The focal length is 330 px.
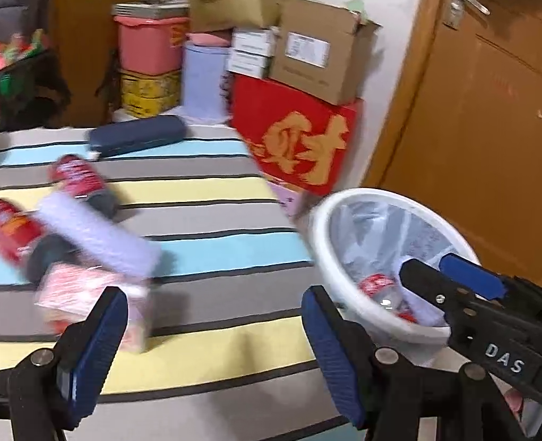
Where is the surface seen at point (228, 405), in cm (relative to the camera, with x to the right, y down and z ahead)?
(-2.4, 12.6, 19.6)

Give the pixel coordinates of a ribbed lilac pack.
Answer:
(99, 235)

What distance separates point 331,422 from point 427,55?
955mm

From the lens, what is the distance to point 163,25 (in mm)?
851

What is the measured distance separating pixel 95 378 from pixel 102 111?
3.992 ft

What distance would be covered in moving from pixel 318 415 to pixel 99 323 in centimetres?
18.5

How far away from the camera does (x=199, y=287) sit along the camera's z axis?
0.880 feet

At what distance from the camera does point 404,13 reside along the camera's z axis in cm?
77.7

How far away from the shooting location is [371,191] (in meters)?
0.45

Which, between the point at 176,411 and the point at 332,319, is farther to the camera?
the point at 176,411

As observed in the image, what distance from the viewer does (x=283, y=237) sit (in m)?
0.34

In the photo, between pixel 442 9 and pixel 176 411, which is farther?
pixel 442 9

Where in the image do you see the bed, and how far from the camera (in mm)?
(168, 365), 208 mm

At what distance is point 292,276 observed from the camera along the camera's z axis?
30.2 centimetres

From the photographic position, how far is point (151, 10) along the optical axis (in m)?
0.79

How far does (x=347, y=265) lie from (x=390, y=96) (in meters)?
0.69

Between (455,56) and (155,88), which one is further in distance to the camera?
(155,88)

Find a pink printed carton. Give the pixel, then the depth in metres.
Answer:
[86,293], 0.176 metres

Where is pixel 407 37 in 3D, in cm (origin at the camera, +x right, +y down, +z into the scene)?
(43.7, -53.5, 81.4)

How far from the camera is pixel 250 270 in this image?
296 mm
